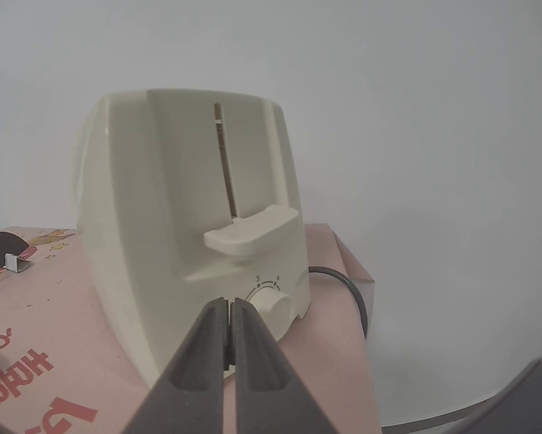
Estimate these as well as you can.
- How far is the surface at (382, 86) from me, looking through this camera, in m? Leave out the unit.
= 0.286
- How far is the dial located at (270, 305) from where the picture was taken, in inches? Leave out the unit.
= 4.3
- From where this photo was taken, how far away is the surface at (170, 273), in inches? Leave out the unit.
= 3.2
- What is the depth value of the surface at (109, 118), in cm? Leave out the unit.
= 6.2
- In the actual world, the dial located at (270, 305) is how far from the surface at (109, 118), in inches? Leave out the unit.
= 4.3
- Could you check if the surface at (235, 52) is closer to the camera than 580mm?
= Yes
